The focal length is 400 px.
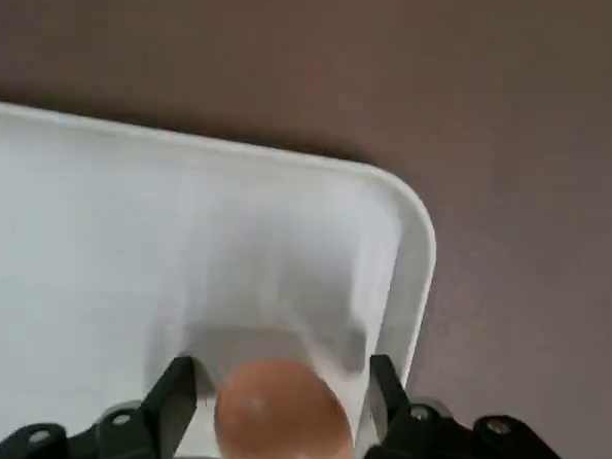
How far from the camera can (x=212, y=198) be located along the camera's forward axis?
5.60 inches

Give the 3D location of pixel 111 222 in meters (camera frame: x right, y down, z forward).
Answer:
(-0.068, -0.002, 0.140)

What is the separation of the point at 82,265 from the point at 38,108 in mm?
55

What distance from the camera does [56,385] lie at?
14.9cm

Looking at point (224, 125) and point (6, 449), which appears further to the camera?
point (224, 125)

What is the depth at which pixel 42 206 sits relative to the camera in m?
0.135

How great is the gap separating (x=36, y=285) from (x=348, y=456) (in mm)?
124

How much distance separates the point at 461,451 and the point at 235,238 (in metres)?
0.096

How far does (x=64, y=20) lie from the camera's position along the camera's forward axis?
12.7 centimetres

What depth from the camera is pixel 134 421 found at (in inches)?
4.05

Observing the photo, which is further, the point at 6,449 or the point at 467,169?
the point at 467,169

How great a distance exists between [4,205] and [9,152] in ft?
0.059

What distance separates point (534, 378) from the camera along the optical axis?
6.99 inches

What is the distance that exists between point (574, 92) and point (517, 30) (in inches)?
1.34

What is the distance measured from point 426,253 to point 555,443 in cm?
12.3

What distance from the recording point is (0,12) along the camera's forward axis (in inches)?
4.92

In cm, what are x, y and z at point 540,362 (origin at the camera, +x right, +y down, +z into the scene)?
(10.5, 5.9, 17.6)

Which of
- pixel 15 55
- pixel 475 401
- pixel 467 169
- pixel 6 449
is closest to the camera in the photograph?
pixel 6 449

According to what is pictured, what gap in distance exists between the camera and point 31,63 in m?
0.129

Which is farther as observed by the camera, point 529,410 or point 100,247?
point 529,410

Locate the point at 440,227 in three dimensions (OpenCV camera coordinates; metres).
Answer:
(0.054, -0.001, 0.158)

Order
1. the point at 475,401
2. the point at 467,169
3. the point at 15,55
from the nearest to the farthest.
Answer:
the point at 15,55, the point at 467,169, the point at 475,401

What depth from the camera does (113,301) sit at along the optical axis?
0.145 meters
